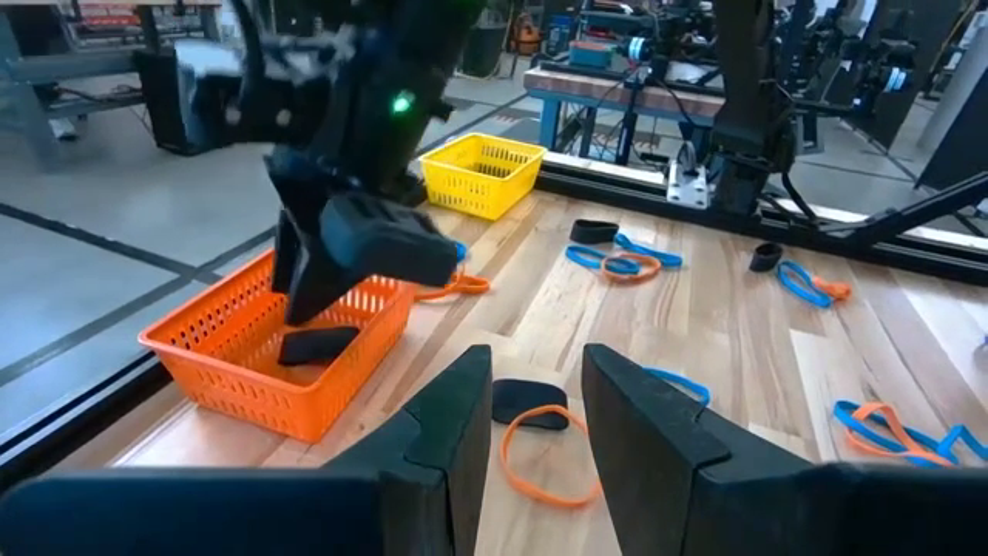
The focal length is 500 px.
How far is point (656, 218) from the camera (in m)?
0.641
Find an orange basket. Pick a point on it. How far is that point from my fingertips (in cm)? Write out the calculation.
Where the fingertips would meet: at (543, 369), depth ≈ 11.0 cm
Orange basket: at (213, 340), depth ≈ 31.8 cm
Ahead = object depth - fingertip depth = 31.8 - 11.0 = 20.8 cm
Right of the fingertips ≈ -19.2 cm
Down from the fingertips ≈ 1.8 cm
Total distance = √(ahead² + right² + down²) = √(20.8² + (-19.2)² + 1.8²) = 28.4 cm
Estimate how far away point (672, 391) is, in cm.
8.1
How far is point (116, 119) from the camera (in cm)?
349.1
